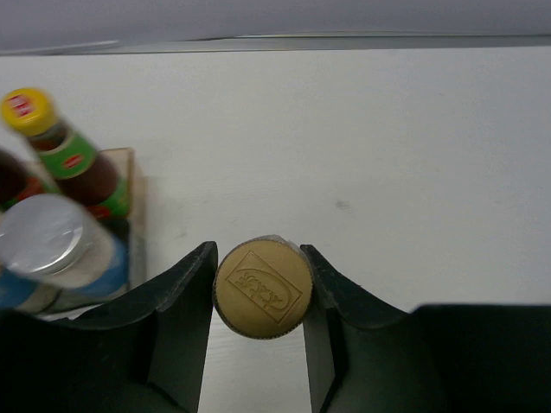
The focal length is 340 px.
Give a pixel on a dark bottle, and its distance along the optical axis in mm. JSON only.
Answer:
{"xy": [80, 168], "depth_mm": 269}

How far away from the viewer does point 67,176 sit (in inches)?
10.51

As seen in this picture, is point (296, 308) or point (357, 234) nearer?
point (296, 308)

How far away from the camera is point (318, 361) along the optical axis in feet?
0.343

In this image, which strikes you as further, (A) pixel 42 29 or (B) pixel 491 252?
(A) pixel 42 29

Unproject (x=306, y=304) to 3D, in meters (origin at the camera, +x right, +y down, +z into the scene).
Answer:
(0.009, 0.029, 0.100)

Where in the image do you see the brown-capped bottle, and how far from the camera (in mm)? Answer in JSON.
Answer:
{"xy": [262, 292], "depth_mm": 99}

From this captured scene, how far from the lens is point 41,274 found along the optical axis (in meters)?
0.221

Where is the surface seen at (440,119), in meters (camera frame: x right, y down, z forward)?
(0.234, -0.123, 0.480)

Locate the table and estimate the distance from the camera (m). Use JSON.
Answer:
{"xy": [387, 129], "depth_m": 0.468}

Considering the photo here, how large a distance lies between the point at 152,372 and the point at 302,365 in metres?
0.299

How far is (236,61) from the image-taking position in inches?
19.94

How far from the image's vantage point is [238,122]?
46.0 centimetres

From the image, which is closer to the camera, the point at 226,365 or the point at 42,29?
the point at 226,365

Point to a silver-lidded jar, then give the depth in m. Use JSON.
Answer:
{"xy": [50, 245], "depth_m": 0.223}

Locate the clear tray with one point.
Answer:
(132, 184)

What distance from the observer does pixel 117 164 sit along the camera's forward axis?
1.147 ft

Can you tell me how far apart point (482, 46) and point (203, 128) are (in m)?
0.488

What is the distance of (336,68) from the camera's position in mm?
510

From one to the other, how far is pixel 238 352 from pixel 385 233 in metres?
0.215

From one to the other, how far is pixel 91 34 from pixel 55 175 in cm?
35.7

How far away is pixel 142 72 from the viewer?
1.605ft
